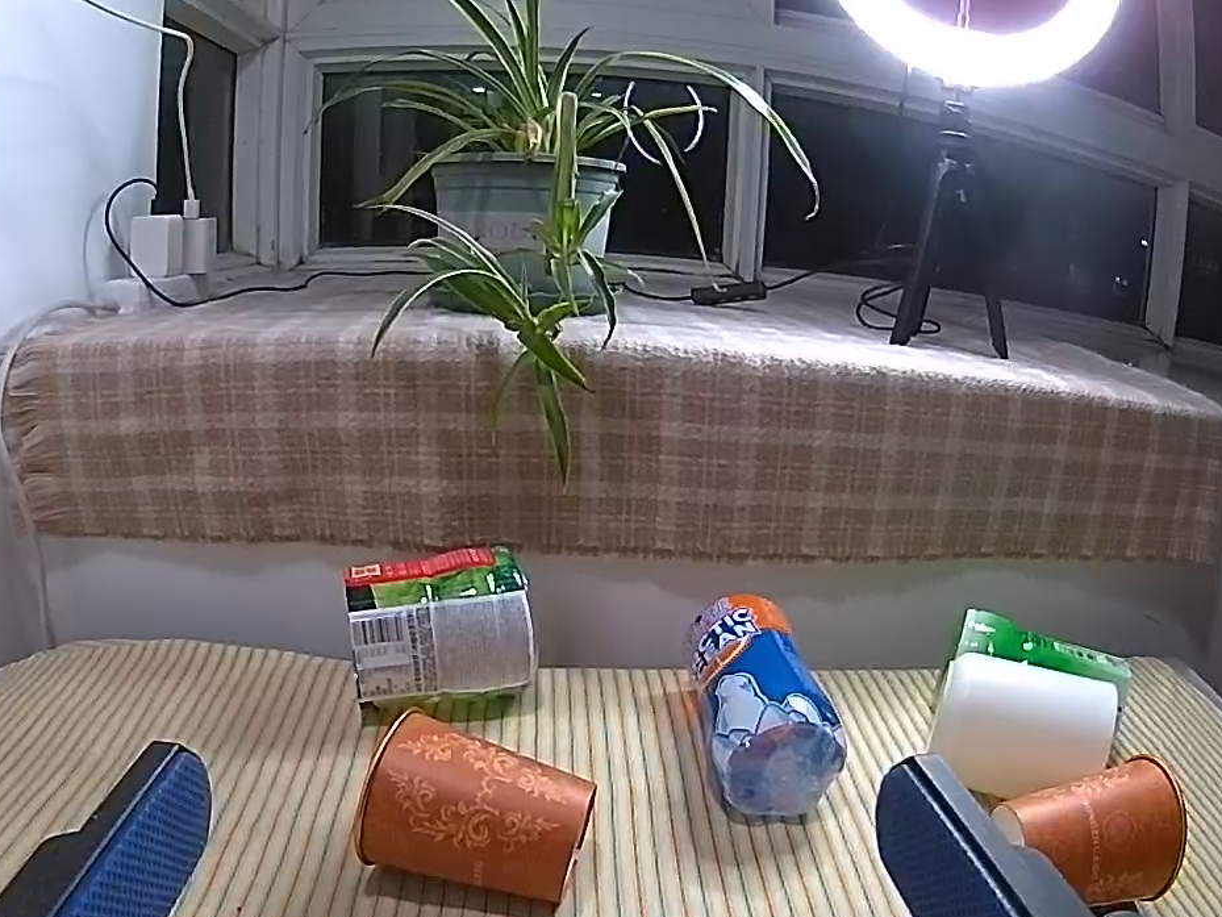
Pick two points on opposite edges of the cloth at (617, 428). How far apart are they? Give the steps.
Physical size: about 14.1 cm
Endpoints: (616, 553), (618, 326)
Size in the image = sqrt((618 - 616)^2 + (553 - 326)^2) = 227 px
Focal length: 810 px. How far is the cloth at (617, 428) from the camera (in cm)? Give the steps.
Depth = focal length * physical size / size in the image = 810 * 14.1 / 227 = 50.3 cm
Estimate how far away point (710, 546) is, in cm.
51.0
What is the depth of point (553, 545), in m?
0.51
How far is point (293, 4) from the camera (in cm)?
99.2
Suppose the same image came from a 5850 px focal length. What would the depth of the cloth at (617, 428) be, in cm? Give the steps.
Depth = focal length * physical size / size in the image = 5850 * 14.1 / 227 = 363.4 cm
